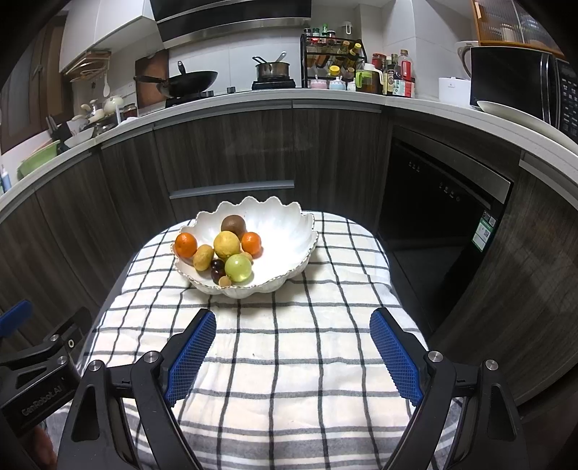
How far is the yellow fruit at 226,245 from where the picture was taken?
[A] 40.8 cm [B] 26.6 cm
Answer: A
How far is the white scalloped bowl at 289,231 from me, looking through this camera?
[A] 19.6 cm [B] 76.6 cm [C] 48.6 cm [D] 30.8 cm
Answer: C
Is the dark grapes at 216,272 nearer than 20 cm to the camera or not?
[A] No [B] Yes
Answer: A
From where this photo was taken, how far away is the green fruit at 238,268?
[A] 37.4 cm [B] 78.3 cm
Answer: A
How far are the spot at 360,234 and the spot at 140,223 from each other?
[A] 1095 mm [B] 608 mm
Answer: A
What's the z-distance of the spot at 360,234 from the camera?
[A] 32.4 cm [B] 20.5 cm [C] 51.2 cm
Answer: C
